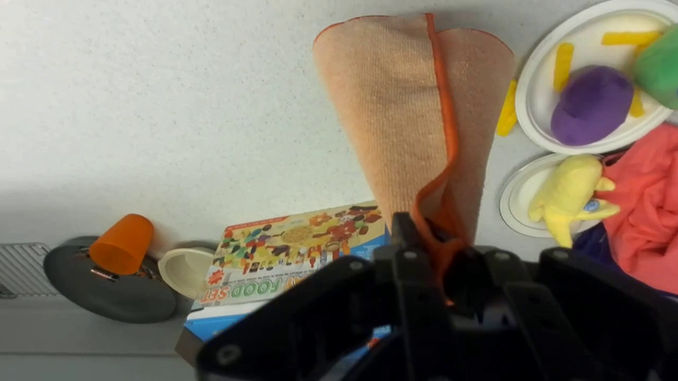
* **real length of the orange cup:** 10.1 centimeters
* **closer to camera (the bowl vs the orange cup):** The orange cup
